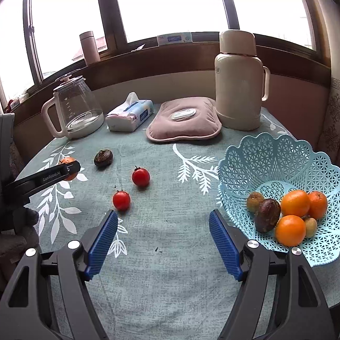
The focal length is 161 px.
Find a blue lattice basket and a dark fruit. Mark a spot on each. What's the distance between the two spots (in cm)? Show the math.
Blue lattice basket: pixel (268, 162), depth ≈ 22.6 cm
Dark fruit: pixel (103, 157), depth ≈ 31.4 cm
Offset across the image ≈ 29.8 cm
Depth offset = 31.4 − 22.6 = 8.8 cm
Total distance = √(offset across the image² + depth offset²) = √(29.8² + 8.8²) = 31.1 cm
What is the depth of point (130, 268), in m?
0.16
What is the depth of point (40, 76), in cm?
62.0
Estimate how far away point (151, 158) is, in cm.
31.1
